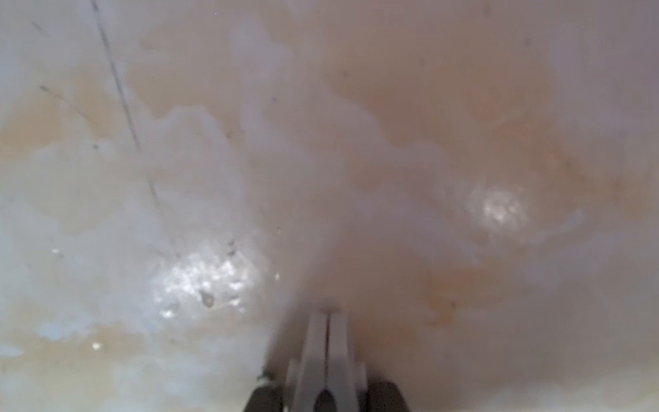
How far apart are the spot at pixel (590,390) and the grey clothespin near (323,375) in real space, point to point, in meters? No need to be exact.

Roughly 0.06 meters.

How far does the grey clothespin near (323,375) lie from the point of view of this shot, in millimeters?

It's about 82 millimeters away.

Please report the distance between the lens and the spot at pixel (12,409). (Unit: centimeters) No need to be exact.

Around 11 centimeters.

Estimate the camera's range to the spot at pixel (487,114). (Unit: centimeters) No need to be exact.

8 centimeters or so.

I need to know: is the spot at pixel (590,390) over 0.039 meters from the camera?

Yes

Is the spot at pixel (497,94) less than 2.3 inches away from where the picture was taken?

No

